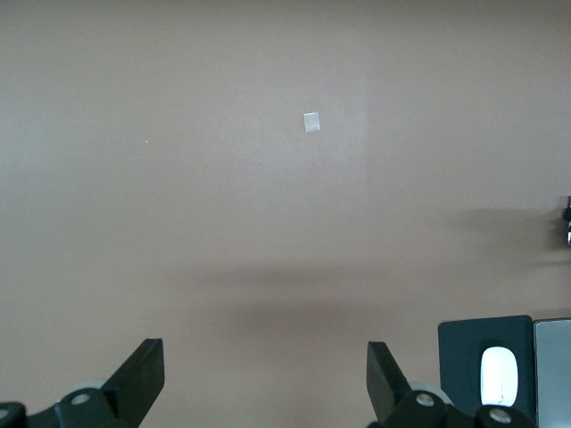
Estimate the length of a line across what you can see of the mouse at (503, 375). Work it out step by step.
Physical size ≈ 6.0 cm
Edges: (481, 375), (518, 376)
Apparent size = √((518 − 481)² + (376 − 375)²) = 37 px
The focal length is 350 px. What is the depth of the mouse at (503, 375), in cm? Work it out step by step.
Depth = focal length × physical size ÷ apparent size = 350 × 6.0 ÷ 37 = 56.8 cm
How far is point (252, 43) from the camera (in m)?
0.56
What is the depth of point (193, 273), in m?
0.59
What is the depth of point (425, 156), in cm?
56.7
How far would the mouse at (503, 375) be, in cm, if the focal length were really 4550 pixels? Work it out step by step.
Depth = focal length × physical size ÷ apparent size = 4550 × 6.0 ÷ 37 = 737.8 cm
